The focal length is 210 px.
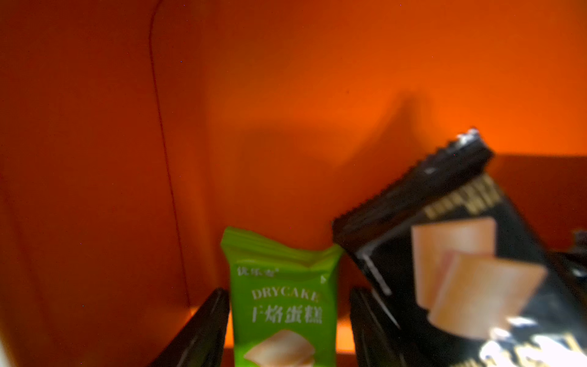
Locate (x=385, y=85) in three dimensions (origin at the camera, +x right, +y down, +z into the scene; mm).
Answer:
(35, -32, 75)

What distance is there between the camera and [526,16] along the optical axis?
67 mm

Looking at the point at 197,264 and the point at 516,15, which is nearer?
the point at 516,15

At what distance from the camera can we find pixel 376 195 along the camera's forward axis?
3.20 inches

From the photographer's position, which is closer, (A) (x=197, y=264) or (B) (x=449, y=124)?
(B) (x=449, y=124)

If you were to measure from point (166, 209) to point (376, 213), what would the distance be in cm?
8.5

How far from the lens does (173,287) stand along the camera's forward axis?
9.3cm

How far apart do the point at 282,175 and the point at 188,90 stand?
4.9cm

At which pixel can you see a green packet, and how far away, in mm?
(282,317), 86 mm

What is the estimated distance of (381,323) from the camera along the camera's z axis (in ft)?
0.232

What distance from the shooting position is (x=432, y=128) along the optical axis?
7.7 cm

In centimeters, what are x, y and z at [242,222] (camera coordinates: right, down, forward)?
(-2.2, 1.8, 9.2)

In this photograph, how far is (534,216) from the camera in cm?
8.1

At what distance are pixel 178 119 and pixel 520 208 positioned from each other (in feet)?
0.460

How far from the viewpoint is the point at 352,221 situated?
0.076 metres

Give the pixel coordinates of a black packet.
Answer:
(460, 269)

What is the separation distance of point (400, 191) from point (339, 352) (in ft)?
0.275

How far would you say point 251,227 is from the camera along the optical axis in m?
0.092
